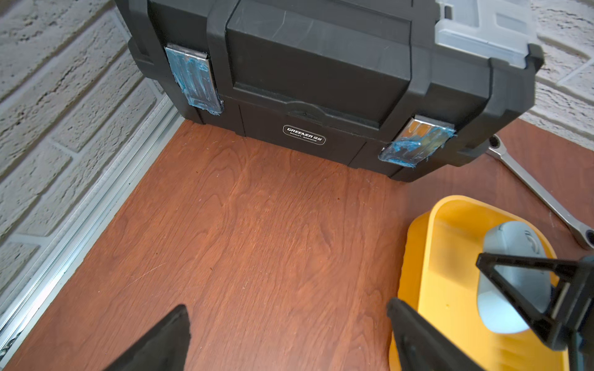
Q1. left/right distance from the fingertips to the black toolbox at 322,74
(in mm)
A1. Right 28 millimeters

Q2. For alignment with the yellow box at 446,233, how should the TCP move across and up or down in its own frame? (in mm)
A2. Right 233 millimeters, then down 114 millimeters

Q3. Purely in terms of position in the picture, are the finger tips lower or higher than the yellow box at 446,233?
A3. Lower

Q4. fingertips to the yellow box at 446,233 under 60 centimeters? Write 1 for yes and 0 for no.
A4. 1

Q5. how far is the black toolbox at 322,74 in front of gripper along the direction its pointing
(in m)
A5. Approx. 0.161 meters

